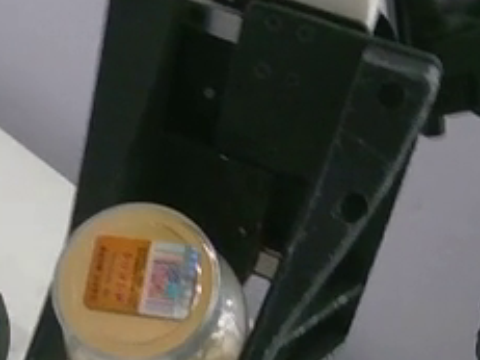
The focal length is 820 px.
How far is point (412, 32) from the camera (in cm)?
30.6
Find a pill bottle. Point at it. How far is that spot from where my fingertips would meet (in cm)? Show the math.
Where the fingertips would meet: at (236, 308), depth: about 14.9 cm
Pill bottle: at (144, 294), depth: about 18.9 cm
Ahead = object depth - fingertip depth = 18.9 - 14.9 = 4.0 cm
Right of the fingertips: about -2.1 cm
Down from the fingertips: about 0.2 cm
Straight-line distance = sqrt(ahead^2 + right^2 + down^2) = sqrt(4.0^2 + (-2.1)^2 + 0.2^2) = 4.5 cm
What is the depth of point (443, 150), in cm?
71.7
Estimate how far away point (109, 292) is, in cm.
19.0
